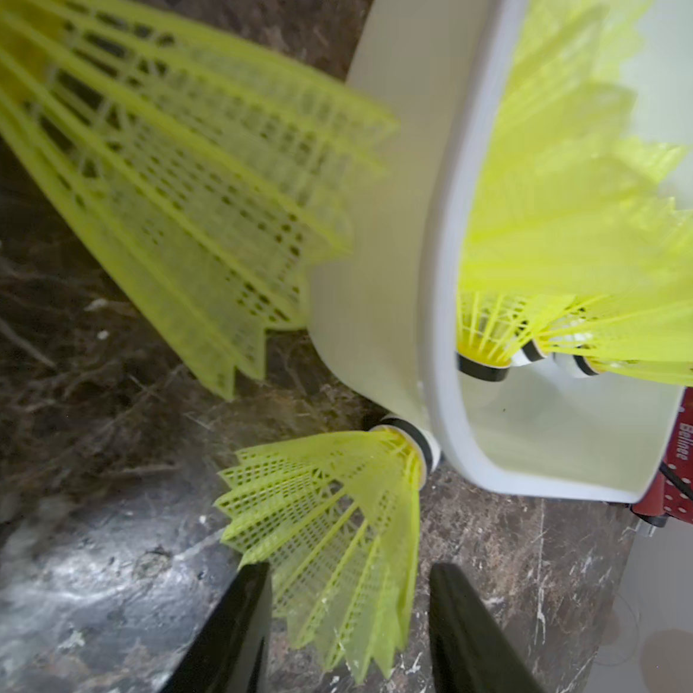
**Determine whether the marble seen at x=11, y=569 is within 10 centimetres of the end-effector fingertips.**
Yes

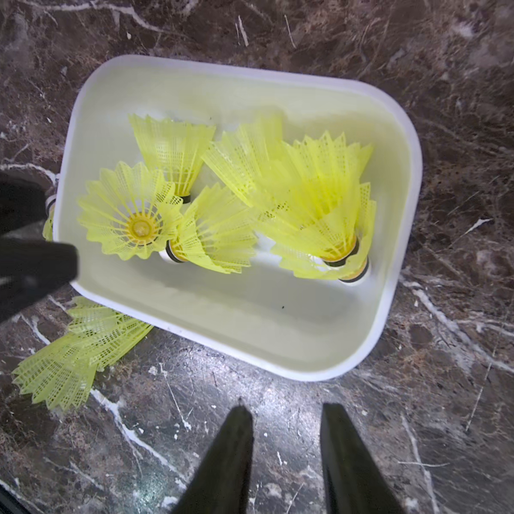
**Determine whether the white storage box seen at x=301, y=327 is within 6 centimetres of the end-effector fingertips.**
No

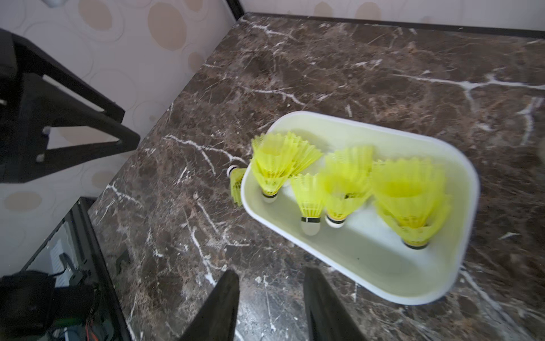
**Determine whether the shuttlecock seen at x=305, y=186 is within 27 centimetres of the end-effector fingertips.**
Yes

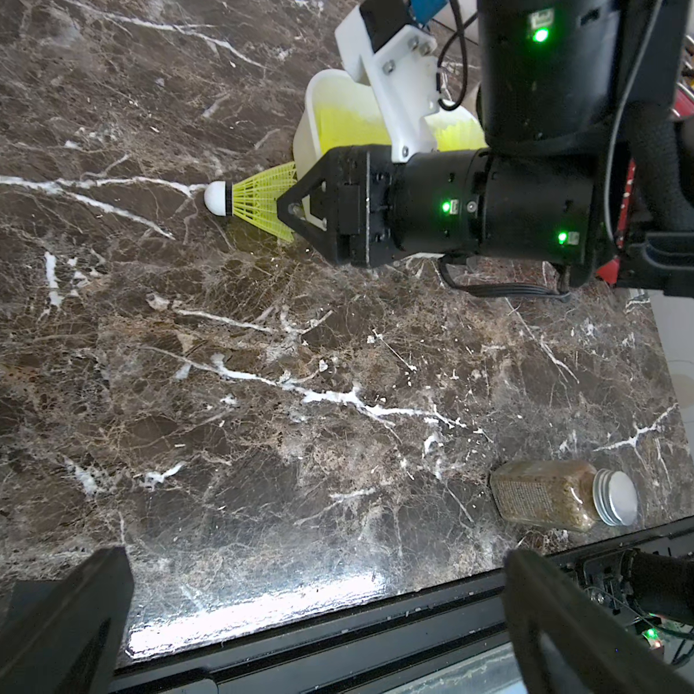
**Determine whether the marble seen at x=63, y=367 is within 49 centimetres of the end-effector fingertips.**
Yes

